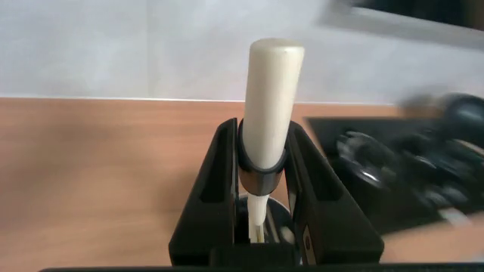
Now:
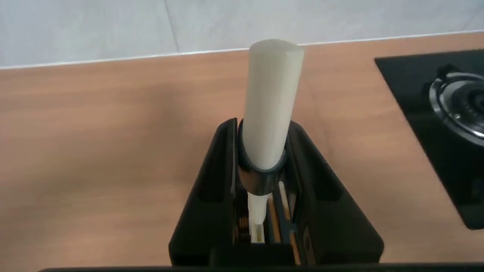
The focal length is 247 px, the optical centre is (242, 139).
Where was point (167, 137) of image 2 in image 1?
[143, 173]
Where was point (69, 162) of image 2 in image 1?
[45, 195]
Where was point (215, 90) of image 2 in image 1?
[184, 133]
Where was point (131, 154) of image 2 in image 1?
[110, 188]
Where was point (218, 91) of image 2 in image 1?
[186, 134]
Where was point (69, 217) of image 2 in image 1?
[47, 251]
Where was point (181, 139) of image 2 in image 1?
[156, 175]
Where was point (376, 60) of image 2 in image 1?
[306, 118]
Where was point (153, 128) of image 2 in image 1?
[130, 165]
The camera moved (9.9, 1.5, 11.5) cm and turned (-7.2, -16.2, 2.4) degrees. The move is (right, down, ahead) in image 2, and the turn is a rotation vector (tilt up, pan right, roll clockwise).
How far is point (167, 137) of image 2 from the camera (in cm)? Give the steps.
Match in image 1: (143, 173)
Lens distortion: small
Corrected for the turn = (143, 173) rotated by (7.2, 16.2, -2.4) degrees = (219, 143)
Shift in x = 219 - 167 = 52 px
Pixels from centre = 219 - 242 = -23 px
Depth = (focal length × move right - pixels from centre × move ahead) / shift = (247 × 9.9 - (-23) × 11.5) / 52 = (2445.3 - (-264.5)) / 52 = 2709.8 / 52 = 52.1 cm
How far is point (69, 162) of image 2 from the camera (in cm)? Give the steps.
Match in image 1: (45, 195)
Lens distortion: small
Corrected for the turn = (45, 195) rotated by (7.2, 16.2, -2.4) degrees = (144, 162)
Shift in x = 144 - 69 = 75 px
Pixels from centre = 144 - 242 = -98 px
Depth = (focal length × move right - pixels from centre × move ahead) / shift = (247 × 9.9 - (-98) × 11.5) / 75 = (2445.3 - (-1127)) / 75 = 3572.3 / 75 = 47.6 cm
